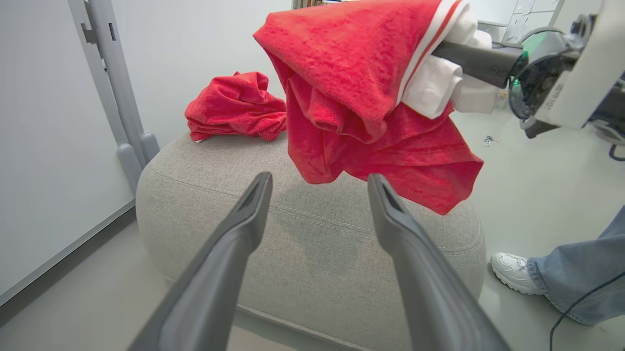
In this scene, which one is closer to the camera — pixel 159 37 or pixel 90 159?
pixel 90 159

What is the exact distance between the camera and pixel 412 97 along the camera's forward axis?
197 mm

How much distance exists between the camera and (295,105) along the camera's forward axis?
0.658 feet

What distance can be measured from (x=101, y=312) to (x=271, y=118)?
53.7 cm

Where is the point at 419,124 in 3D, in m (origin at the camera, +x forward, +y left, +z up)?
(0.206, -0.093, 0.039)

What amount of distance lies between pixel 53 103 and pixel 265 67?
88.5 centimetres

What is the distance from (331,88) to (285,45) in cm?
4.8

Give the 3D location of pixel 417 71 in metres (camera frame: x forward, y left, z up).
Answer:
(0.184, -0.082, 0.077)

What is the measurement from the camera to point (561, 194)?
1027 mm

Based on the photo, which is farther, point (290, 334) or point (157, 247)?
point (290, 334)

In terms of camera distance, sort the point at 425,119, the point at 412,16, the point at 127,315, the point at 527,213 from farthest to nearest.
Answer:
the point at 527,213 > the point at 127,315 > the point at 425,119 > the point at 412,16

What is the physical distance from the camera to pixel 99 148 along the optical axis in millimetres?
519

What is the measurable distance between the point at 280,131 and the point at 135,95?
1.480 feet

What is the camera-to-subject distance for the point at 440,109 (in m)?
0.190

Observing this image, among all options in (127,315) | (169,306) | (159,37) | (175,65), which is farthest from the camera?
(175,65)

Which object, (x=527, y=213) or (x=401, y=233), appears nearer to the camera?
(x=401, y=233)

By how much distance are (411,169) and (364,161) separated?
0.044 m

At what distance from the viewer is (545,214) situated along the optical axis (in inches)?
35.33

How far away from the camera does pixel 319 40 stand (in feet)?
0.559

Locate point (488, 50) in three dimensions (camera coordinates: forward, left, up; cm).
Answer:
(16.1, -12.3, 8.3)

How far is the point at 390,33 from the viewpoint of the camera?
6.54 inches

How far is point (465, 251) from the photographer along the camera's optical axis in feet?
0.958

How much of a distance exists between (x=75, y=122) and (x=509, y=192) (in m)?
1.479
